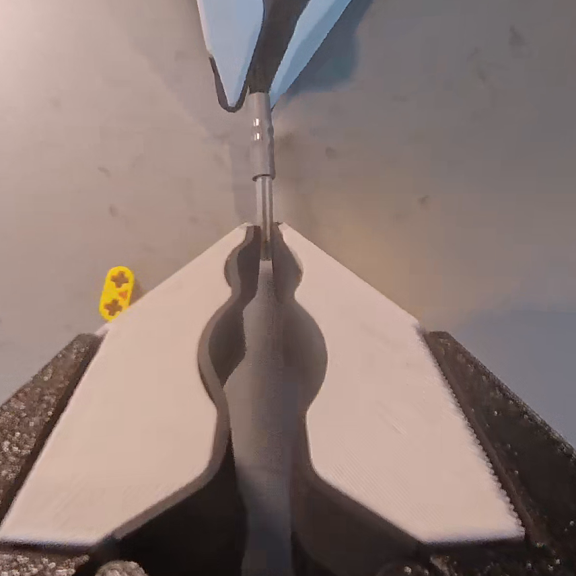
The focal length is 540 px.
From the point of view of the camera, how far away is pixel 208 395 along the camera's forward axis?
0.083 m

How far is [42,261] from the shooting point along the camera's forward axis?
15.1 cm

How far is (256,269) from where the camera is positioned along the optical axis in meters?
0.122

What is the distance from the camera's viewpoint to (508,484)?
7.2 cm

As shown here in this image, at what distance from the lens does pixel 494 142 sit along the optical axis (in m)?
0.184

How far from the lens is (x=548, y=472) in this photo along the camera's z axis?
7.3 cm

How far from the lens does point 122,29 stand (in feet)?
0.563

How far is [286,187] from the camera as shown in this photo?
16.9 centimetres

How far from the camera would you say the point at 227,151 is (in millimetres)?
168
